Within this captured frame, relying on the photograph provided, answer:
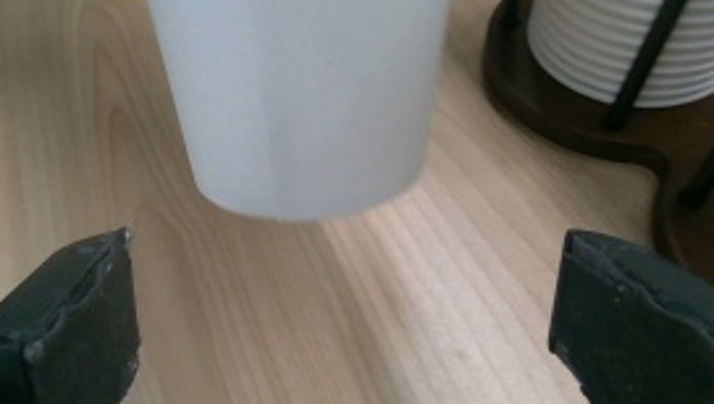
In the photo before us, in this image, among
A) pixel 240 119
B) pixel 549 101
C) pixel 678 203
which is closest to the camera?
pixel 240 119

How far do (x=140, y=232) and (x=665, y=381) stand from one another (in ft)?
0.60

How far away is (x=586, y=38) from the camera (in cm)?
20.7

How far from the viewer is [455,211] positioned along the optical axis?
0.21 metres

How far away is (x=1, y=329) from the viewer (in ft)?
0.20

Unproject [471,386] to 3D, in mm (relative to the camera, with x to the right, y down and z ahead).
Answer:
(34, 56, 173)

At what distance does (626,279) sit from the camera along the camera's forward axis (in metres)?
0.08

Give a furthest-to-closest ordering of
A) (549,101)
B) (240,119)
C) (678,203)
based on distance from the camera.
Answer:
(549,101), (678,203), (240,119)

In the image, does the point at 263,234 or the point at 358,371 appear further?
the point at 263,234

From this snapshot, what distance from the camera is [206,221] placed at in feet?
0.70

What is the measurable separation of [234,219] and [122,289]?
0.13 m

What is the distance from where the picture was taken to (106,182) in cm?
22.8

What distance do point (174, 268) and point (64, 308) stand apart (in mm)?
137

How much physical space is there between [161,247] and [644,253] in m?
0.17

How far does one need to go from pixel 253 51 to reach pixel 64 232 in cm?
15.7

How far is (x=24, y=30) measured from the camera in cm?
29.2

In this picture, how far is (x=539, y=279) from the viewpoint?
193mm

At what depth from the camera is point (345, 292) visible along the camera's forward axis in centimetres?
19.3

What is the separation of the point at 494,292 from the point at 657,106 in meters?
0.09

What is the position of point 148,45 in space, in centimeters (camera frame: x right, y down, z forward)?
(-10.3, -7.7, 27.7)

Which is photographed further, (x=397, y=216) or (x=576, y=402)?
(x=397, y=216)

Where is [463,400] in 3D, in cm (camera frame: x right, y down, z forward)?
(3.1, 5.9, 17.1)

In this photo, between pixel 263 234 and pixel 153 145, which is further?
pixel 153 145
